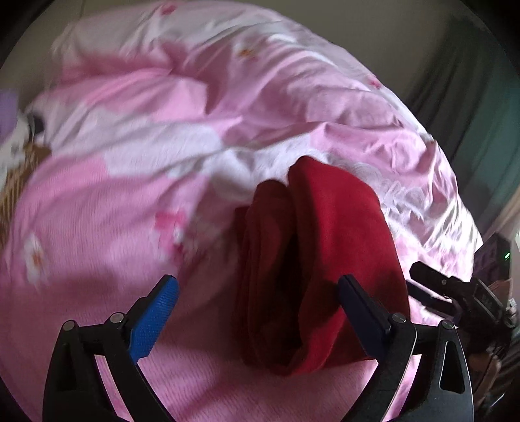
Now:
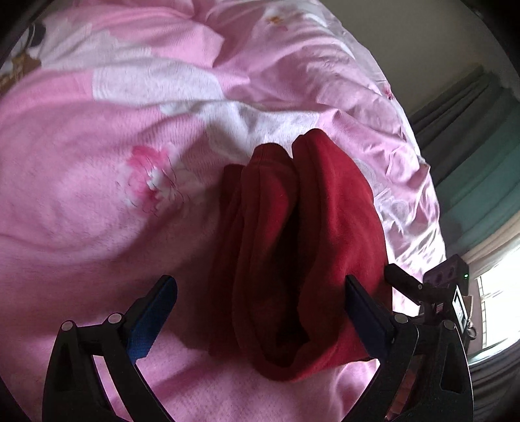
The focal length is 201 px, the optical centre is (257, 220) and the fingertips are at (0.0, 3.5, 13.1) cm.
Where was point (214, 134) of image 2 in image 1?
[219, 184]
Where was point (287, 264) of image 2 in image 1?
[289, 284]
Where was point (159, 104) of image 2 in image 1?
[167, 169]
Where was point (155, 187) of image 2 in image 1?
[180, 242]
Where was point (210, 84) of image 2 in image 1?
[207, 136]
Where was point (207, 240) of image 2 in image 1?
[231, 273]
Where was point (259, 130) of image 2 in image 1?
[259, 166]
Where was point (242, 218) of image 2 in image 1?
[250, 253]
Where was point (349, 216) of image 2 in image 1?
[344, 230]
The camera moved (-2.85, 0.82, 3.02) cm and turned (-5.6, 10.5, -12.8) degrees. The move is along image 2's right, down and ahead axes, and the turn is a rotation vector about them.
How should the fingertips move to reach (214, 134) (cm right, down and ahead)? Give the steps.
Same point in image 1: (219, 184)
Lens distortion: too large to triangulate
Depth ~ 18.5 cm
Right of the camera ~ -4.2 cm
Down from the camera ~ -8.6 cm
From the fingertips = (right, down, depth) - fingertips = (-4.2, -8.6, 18.5) - (0.0, 3.5, 13.1) = (-4.2, -12.1, 5.4) cm
Between the fingers? no
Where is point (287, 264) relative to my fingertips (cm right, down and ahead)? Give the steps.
Same point in image 1: (289, 284)
Lens distortion: small
With the camera's turn undone = (289, 284) rotated by (5.6, -10.5, 12.8) degrees = (240, 264)
Disparity in x = 240 - 287 = -47 px
Pixels from centre = 240 - 257 = -17 px
Depth = (focal length * move right - pixels from centre * move ahead) / disparity = (201 * (-2.85) - (-17) * 3.02) / (-47) = (-572.85 - (-51.34)) / (-47) = -521.51 / (-47) = 11.1 cm
Right of the camera = (x - centre x) * depth / focal length = (287 - 257) * 11.1 / 201 = 1.7 cm
Down from the camera = (y - centre y) * depth / focal length = (264 - 220) * 11.1 / 201 = 2.4 cm
From the fingertips = (right, down, depth) - fingertips = (1.7, 2.4, 11.1) - (0.0, 3.5, 13.1) = (1.7, -1.1, -2.0) cm
Between the fingers? maybe
